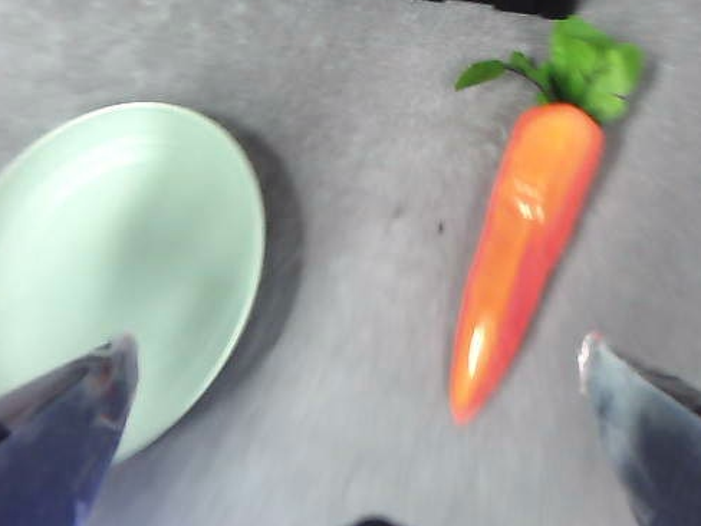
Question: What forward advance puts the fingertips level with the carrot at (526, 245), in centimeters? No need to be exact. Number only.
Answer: 14

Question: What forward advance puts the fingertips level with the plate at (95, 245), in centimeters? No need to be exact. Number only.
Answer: 23

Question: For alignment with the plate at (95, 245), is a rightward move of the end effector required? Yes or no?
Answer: no

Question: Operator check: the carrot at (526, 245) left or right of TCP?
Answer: right

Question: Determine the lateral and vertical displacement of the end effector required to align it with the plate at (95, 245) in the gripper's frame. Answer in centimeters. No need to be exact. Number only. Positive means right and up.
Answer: -16, -7

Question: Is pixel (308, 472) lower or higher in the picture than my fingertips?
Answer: lower

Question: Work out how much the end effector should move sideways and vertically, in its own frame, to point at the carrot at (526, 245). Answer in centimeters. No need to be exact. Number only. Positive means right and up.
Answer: 7, -3

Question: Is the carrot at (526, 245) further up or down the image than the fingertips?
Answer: up

